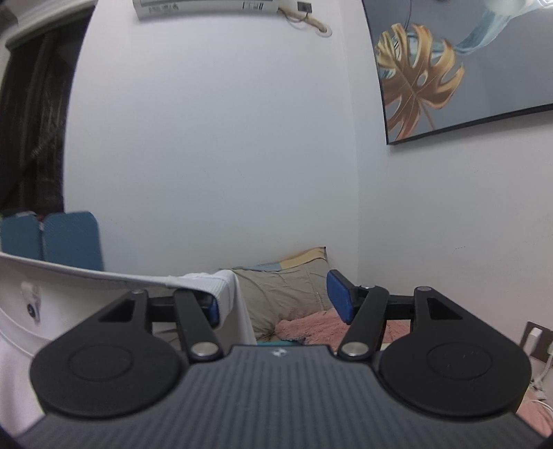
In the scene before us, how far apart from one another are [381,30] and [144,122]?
3.838 ft

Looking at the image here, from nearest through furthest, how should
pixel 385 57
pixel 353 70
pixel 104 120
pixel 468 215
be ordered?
pixel 468 215 < pixel 385 57 < pixel 104 120 < pixel 353 70

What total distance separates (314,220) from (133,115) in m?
1.032

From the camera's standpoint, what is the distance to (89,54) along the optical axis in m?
0.933

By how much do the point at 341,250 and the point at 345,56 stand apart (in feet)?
3.564

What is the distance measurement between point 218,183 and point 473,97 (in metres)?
1.053

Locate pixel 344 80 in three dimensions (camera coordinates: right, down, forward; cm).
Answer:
(34.6, -73.0, 123.8)

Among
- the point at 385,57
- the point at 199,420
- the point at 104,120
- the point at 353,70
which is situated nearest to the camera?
the point at 199,420

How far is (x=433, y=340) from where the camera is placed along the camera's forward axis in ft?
0.174

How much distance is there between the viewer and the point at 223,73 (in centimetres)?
111.4

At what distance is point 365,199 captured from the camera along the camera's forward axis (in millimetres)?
1219

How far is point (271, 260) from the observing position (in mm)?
1205

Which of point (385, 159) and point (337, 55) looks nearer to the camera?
point (385, 159)

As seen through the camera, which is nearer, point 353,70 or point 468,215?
point 468,215

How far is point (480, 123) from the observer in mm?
520

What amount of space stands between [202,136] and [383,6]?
104.3 cm

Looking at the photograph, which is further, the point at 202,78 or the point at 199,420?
the point at 202,78

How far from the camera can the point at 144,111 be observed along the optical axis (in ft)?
3.432

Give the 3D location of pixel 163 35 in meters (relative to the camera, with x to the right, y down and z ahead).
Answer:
(-0.630, -0.963, 1.025)

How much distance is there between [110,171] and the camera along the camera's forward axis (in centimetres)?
103.2

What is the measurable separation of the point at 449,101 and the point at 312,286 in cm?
88.4

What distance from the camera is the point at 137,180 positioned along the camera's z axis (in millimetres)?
1065

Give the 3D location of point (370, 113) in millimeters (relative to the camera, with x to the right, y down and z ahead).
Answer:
(425, -477, 1104)
